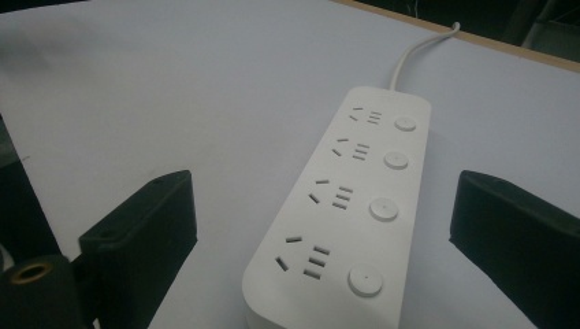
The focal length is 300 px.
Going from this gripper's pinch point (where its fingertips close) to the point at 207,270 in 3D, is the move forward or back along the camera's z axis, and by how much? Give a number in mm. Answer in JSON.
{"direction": "forward", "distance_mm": 51}

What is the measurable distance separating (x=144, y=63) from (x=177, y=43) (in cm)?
6.7

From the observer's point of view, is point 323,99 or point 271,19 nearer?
point 323,99

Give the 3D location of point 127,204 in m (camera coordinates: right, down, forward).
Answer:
(-0.039, 0.010, 0.072)

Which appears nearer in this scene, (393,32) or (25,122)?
(25,122)

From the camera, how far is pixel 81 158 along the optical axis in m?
0.23

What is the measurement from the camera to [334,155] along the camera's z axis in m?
0.19

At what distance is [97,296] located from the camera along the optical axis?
5.9 cm

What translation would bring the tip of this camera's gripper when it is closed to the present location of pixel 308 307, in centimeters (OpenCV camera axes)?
(-0.1, 5.1, 0.7)

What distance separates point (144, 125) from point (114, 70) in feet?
0.41

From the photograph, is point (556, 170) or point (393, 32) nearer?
point (556, 170)

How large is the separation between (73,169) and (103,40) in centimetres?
26.1

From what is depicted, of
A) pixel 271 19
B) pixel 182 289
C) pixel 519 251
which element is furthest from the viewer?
pixel 271 19

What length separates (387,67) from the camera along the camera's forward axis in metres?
0.35

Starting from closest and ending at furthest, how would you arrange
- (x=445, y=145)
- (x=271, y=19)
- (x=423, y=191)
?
(x=423, y=191), (x=445, y=145), (x=271, y=19)

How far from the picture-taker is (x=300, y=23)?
1.490 feet

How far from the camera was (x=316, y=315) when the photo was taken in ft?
0.38

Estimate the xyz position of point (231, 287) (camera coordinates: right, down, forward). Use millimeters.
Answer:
(-31, 65, 157)

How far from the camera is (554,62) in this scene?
39.3 cm

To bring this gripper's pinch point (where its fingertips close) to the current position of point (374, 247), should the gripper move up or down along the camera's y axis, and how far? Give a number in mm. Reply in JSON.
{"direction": "down", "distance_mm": 32}

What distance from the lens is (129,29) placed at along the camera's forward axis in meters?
0.43

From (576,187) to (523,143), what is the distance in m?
0.05

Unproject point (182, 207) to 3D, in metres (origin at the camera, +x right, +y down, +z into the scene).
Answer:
(-0.030, 0.012, 0.084)

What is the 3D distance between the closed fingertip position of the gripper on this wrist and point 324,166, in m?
0.07

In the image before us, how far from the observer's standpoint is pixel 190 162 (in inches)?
8.91

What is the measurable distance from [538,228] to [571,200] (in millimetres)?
197

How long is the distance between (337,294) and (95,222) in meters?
0.15
